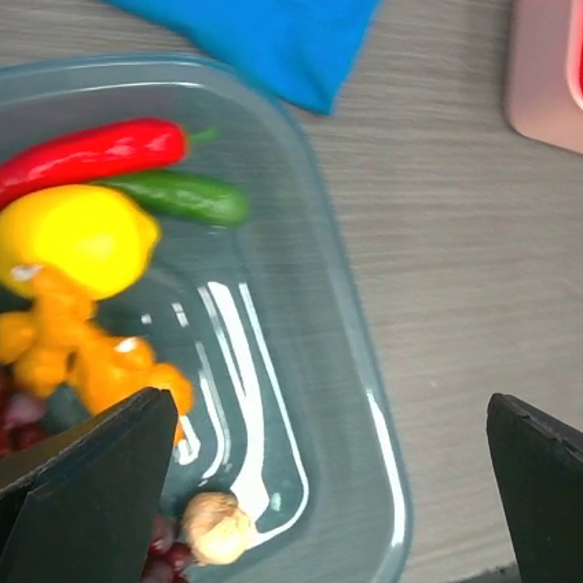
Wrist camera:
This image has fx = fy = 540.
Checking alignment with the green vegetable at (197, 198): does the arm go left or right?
left

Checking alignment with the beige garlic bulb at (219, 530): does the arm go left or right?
left

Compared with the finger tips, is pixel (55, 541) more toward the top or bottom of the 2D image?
bottom

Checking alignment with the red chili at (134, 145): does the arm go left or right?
left

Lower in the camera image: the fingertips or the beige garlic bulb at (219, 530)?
the beige garlic bulb at (219, 530)

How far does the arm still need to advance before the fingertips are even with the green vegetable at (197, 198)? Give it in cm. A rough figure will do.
20 cm

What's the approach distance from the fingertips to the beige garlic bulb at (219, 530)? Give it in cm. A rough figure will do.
4 cm

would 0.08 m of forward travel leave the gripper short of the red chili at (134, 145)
yes

